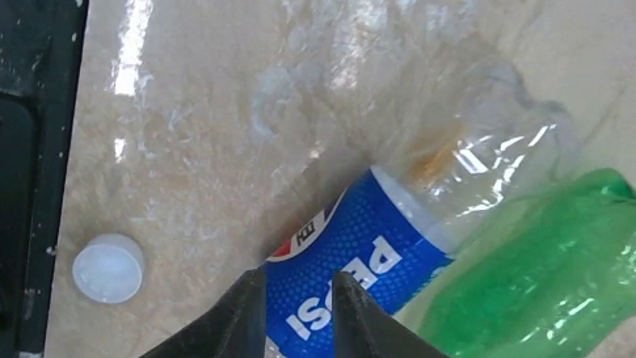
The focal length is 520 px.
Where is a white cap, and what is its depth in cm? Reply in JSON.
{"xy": [106, 269], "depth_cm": 23.5}
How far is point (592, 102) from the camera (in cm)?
23.8
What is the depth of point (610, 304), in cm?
21.3
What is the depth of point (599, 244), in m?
0.21
